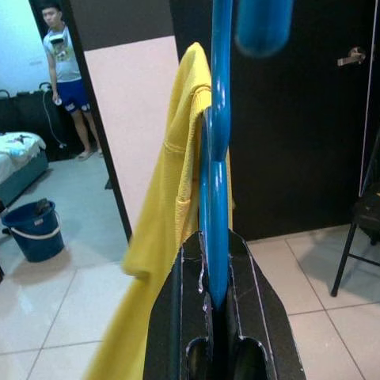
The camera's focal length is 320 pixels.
Query: Checking: how far is the point at (199, 133) from the point at (340, 280), in cm? Format: JSON
Result: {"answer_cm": 113.8}
Query: How much further from the camera does the point at (199, 133) appear to be than the point at (224, 113), in cm? Format: JSON
Result: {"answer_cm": 3.0}
Query: How far is the point at (273, 343) from where the picture was taken, in cm? Format: JSON
Result: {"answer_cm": 6.4}
Query: How far apart, point to point, are the point at (332, 321) and the point at (273, 343), in cm? Format: JSON
Result: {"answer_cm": 111.0}
Query: How much distance separates the camera from the point at (101, 89), in cm? Format: JSON
Result: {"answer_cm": 103.7}
Query: What's the camera depth reading for the point at (353, 229), in cm? Format: JSON
Result: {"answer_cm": 107.7}
Query: Any idea how far the point at (224, 113) is from the point at (353, 229), in cm? Format: JSON
Result: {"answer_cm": 114.3}
